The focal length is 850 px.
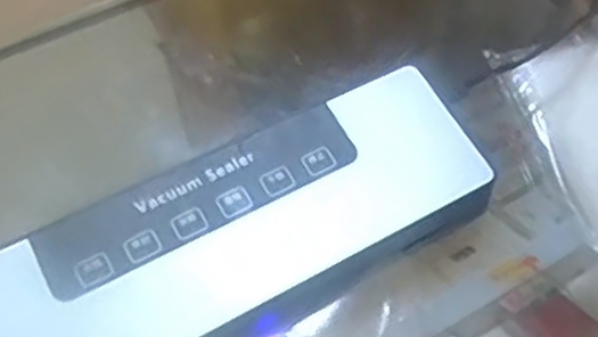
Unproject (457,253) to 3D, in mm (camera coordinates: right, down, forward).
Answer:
(163, 87, 863)

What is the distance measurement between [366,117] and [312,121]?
0.04 m

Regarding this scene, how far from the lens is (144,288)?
1.696 feet

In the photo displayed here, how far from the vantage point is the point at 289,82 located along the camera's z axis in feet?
2.12

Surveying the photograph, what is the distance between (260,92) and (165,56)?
0.250 feet

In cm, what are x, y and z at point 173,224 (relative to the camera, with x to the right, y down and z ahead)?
(-7.5, 3.3, 53.2)

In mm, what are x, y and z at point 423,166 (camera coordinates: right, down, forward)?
(81, -1, 549)

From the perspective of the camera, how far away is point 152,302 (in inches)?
20.24

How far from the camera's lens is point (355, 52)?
104.6cm

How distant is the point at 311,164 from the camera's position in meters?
0.55

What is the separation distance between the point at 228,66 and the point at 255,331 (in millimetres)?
229

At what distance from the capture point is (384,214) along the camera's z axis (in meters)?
0.54

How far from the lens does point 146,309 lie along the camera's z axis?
513 mm

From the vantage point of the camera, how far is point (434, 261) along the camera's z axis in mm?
858

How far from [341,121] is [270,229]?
0.09m

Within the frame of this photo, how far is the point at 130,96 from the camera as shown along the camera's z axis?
631mm

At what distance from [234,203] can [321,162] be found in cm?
6.1
